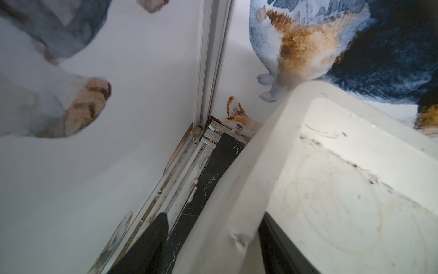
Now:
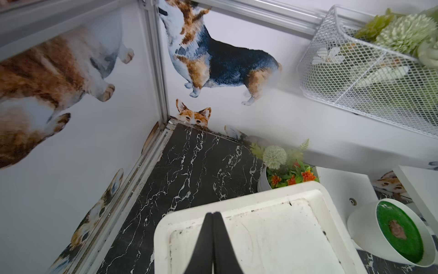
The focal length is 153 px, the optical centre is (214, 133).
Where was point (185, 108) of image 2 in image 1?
[240, 112]
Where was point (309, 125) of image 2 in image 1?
out of view
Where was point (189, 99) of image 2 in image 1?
[256, 102]
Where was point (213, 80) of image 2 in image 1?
[332, 81]
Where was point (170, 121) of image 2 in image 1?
[211, 125]
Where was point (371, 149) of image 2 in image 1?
out of view
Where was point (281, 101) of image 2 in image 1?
out of view
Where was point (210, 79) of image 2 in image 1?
[325, 78]
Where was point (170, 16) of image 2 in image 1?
out of view
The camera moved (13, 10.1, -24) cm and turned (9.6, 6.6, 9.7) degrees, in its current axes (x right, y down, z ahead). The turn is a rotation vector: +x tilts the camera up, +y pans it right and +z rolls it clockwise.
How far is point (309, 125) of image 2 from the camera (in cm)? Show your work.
Same point in image 1: out of view, so can't triangulate
Depth ≈ 51.5 cm
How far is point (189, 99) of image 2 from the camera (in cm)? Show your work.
Same point in image 1: (256, 102)
Lens distortion: small
With the camera's turn undone = (256, 102) rotated by (-9.6, -6.6, -9.7) degrees = (233, 124)
Disparity in x = 233 − 189 = 44 px
Pixels from centre = 233 − 214 = 19 px
Depth = (focal length × move right − pixels from centre × move ahead) ÷ disparity = (153 × 13 − 19 × (-24)) ÷ 44 = (1989 − (-456)) ÷ 44 = 2445 ÷ 44 = 55.6 cm
